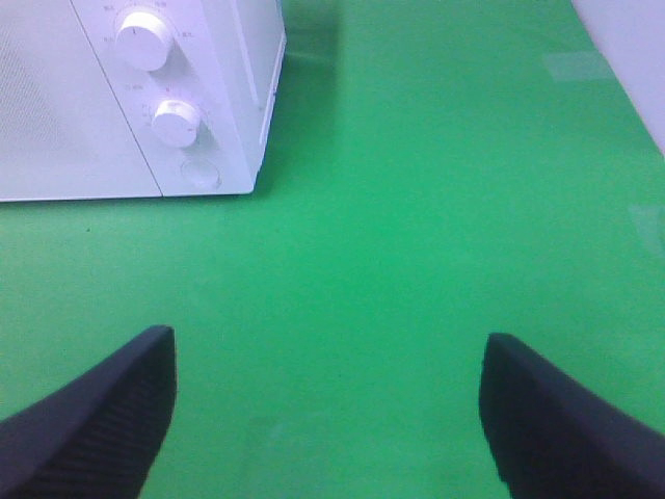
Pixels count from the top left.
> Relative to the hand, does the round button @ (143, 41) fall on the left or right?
left
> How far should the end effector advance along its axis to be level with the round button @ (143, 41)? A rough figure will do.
29 cm
